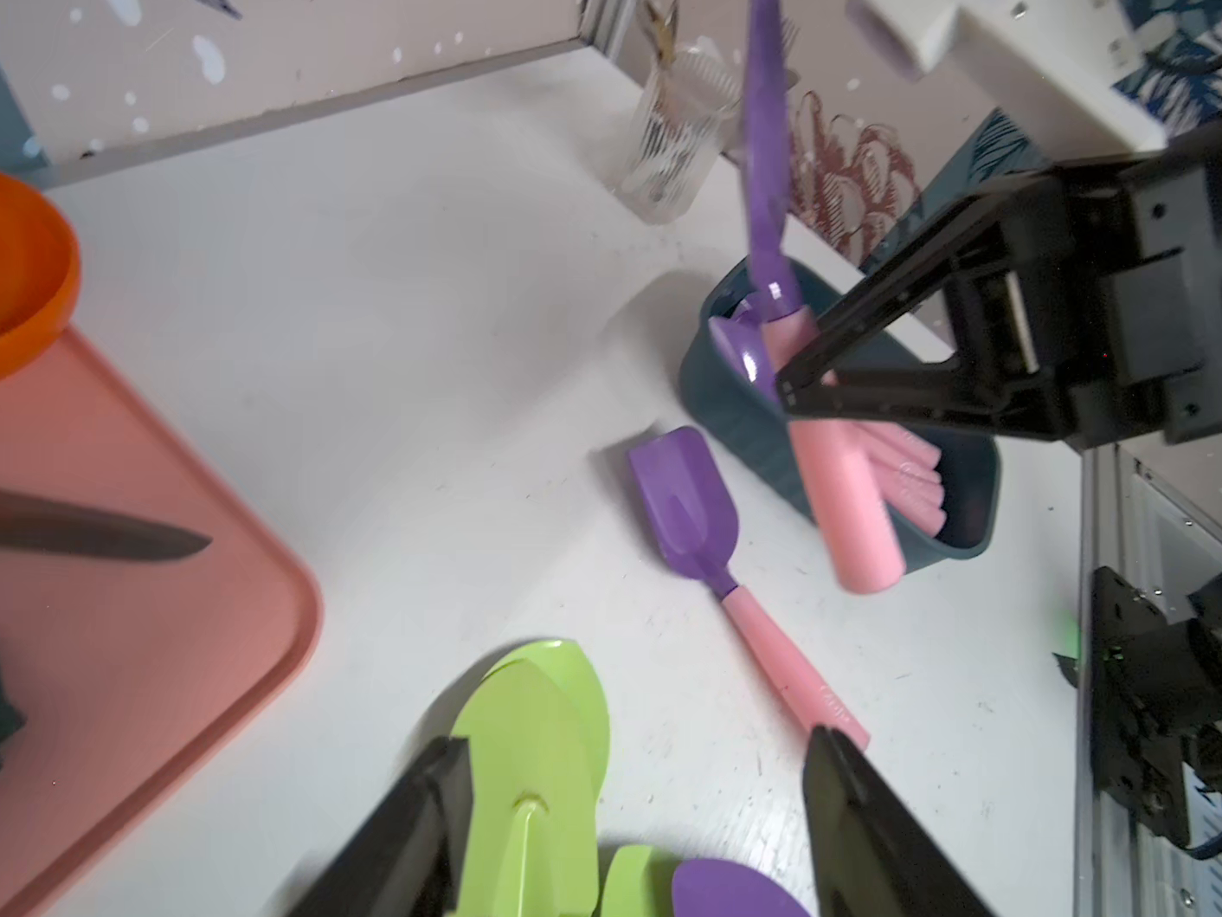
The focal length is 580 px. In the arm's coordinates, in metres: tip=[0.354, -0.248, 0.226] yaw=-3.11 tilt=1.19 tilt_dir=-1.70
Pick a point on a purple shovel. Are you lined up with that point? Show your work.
Purple shovel: at (687, 499)
Going straight down, the gripper lands at: (461, 867)
Error right in the image: about 0.102 m
Error up in the image: about 0.177 m
Image right, in the arm's axes = (cos(yaw), sin(yaw)) = (cos(-3.11), sin(-3.11)) = (-1.000, -0.032)
Image up, in the arm's axes = (-sin(yaw), cos(yaw)) = (0.032, -1.000)
Move = error right * image right + error up * image up = 0.102 * (-1.000, -0.032) + 0.177 * (0.032, -1.000) = (-0.096, -0.180) m
Goal = tip + move = (0.354, -0.248) + (-0.096, -0.180) = (0.258, -0.428) m
Distance to move = sqrt((-0.096)^2 + (-0.180)^2) = 0.204 m
Lined up (within 0.02 m)? 0.204 >= 0.02, so no
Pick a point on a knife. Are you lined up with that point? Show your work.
Knife: at (12, 520)
Going straight down, the gripper lands at: (461, 867)
Error right in the image: about -0.203 m
Error up in the image: about 0.102 m
Image right, in the arm's axes = (cos(yaw), sin(yaw)) = (cos(-3.11), sin(-3.11)) = (-1.000, -0.032)
Image up, in the arm's axes = (-sin(yaw), cos(yaw)) = (0.032, -1.000)
Move = error right * image right + error up * image up = -0.203 * (-1.000, -0.032) + 0.102 * (0.032, -1.000) = (0.206, -0.096) m
Goal = tip + move = (0.354, -0.248) + (0.206, -0.096) = (0.560, -0.344) m
Distance to move = sqrt(0.206^2 + (-0.096)^2) = 0.227 m
Lined up (within 0.02 m)? 0.227 >= 0.02, so no
